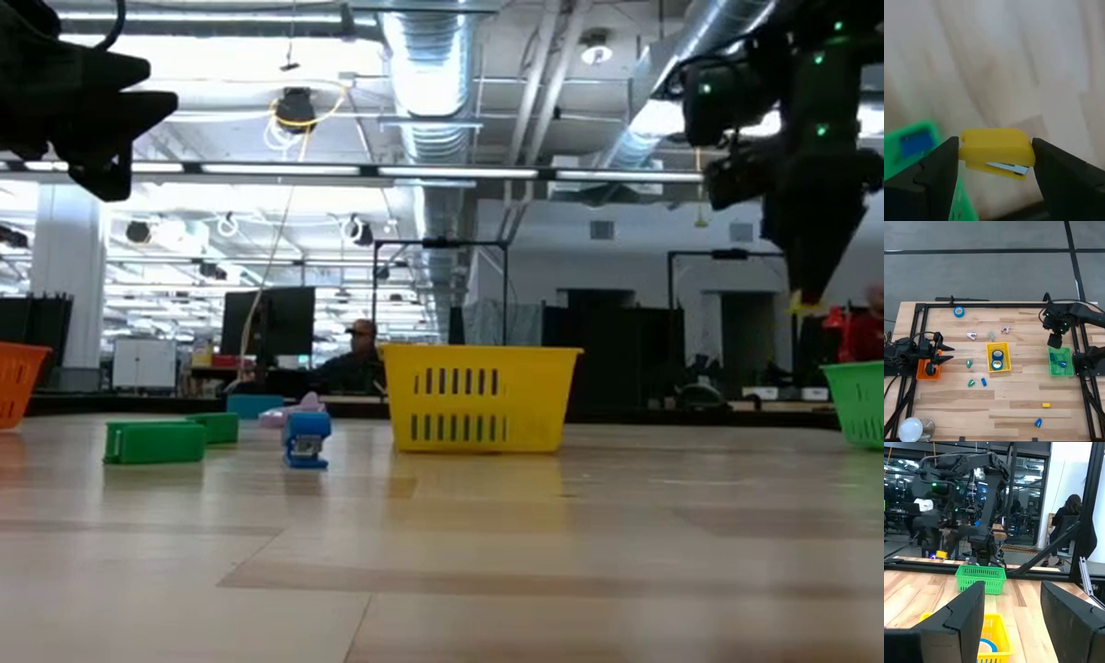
Give the depth of the yellow stapler at (996, 152) relative to the camera. In cm, please.
Answer:
9.1 centimetres
How far is the yellow stapler at (996, 152) away from pixel (921, 47) in cm?
Answer:
14.7 centimetres
what is distance of pixel (992, 94) to the camera
In cm, please.
Answer:
20.9 centimetres
Is it pixel (1053, 153) or pixel (1033, 87) that's farther from the camera?
Answer:
pixel (1033, 87)
depth from camera for pixel (1023, 45)
In cm, please.
Answer:
20.1 centimetres
Is pixel (1095, 91) more remote from the camera than pixel (921, 47)? (Y/N)
Answer:
Y
Estimate the camera's range to pixel (1058, 102). In cm, please.
Answer:
22.0 centimetres
How far would I have to move to get from pixel (1053, 153) to pixel (1023, 45) in a straight line in cm?
Answer:
14.1 centimetres
